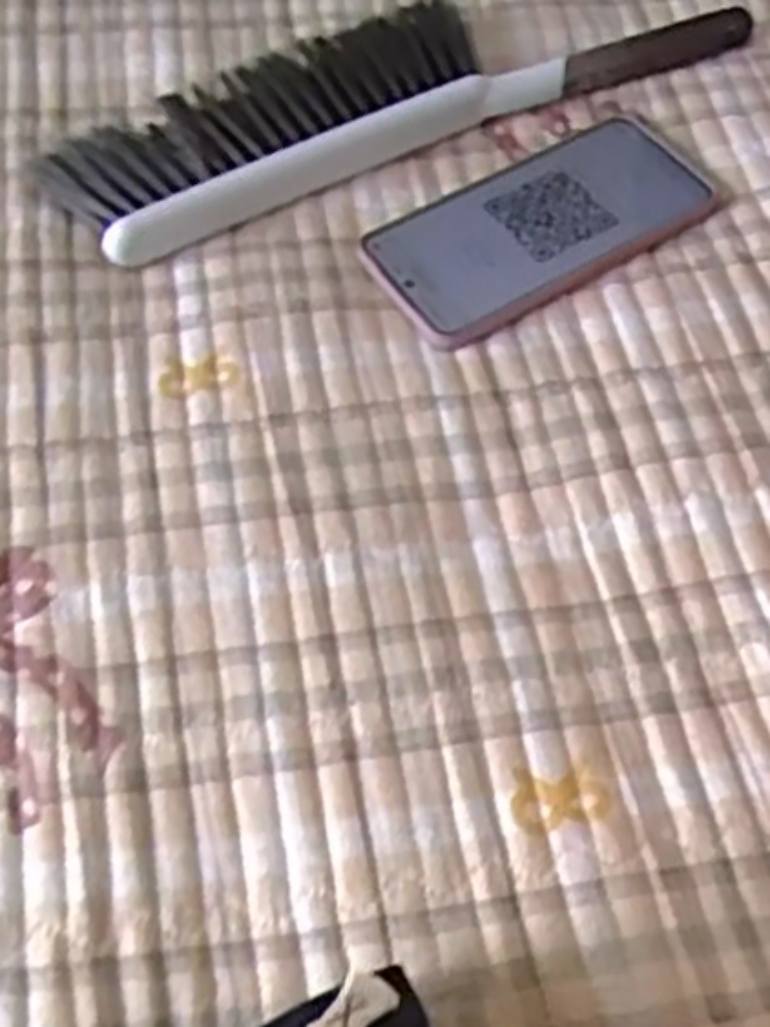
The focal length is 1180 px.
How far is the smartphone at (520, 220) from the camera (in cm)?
57.0
